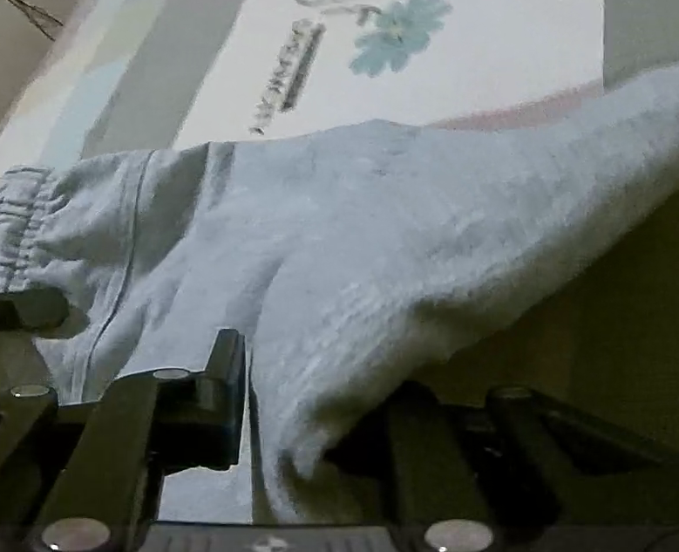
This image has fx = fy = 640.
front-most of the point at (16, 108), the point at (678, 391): The point at (678, 391).
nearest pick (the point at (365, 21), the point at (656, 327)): The point at (656, 327).
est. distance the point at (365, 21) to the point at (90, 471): 0.369 m.
